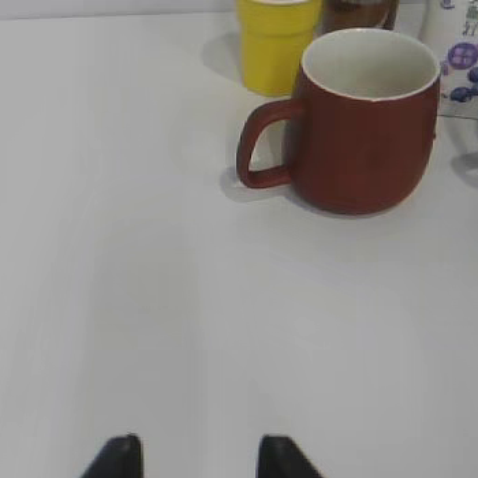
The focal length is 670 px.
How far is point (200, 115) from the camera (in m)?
0.499
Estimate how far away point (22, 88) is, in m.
0.531
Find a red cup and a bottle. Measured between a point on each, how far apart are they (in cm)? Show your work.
Red cup: pixel (359, 115), depth ≈ 36.3 cm
Bottle: pixel (469, 33), depth ≈ 43.8 cm
Difference in the image plane ≈ 11.6 cm
Depth difference = 43.8 - 36.3 = 7.5 cm
Straight-line distance = √(difference in the image plane² + depth difference²) = √(11.6² + 7.5²) = 13.8 cm
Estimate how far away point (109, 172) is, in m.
0.457
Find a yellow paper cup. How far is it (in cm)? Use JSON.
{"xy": [277, 26], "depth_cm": 46.4}
